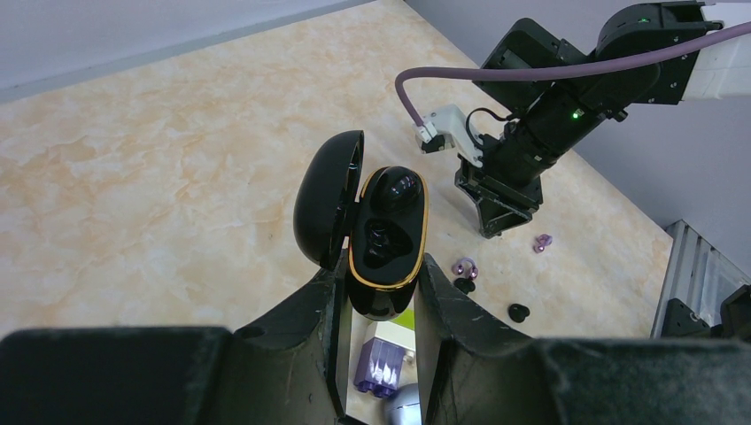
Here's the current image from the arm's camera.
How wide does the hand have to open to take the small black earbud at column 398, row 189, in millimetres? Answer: Around 14 mm across.
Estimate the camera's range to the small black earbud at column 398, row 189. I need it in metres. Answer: 0.121 m or so.
